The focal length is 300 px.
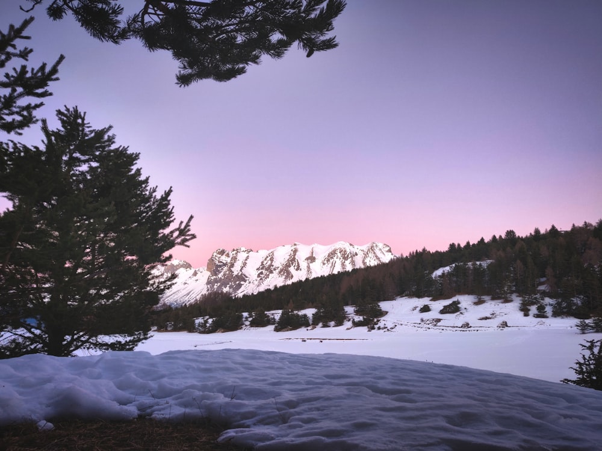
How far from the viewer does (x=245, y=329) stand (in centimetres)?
4981

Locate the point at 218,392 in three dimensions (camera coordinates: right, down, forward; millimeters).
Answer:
(-1003, 2031, 3586)

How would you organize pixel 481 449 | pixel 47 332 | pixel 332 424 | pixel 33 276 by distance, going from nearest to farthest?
1. pixel 481 449
2. pixel 332 424
3. pixel 33 276
4. pixel 47 332

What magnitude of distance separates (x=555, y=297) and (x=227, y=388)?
5694cm

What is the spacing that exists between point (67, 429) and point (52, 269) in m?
4.67

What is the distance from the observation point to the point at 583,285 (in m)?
38.7

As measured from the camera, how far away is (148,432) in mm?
2627

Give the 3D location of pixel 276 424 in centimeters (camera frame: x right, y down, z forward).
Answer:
(-24, 188, 279)

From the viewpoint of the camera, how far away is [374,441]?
227 centimetres

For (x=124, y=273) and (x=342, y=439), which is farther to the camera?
(x=124, y=273)

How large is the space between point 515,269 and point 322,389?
213 feet

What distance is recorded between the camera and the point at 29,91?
4.65 meters

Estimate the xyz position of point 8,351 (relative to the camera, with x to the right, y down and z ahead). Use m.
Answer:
(-7.07, 3.05, 7.16)

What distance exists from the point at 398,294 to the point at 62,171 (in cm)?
7100

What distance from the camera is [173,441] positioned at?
245cm

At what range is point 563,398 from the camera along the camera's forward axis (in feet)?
12.3

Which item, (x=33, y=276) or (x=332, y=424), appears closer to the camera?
(x=332, y=424)

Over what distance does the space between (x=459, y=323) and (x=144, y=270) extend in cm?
3978

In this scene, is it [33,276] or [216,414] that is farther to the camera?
[33,276]

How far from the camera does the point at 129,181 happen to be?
33.2 ft

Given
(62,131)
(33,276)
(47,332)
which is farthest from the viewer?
(62,131)

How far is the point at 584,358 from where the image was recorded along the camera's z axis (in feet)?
18.4

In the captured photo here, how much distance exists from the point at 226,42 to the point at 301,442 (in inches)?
174
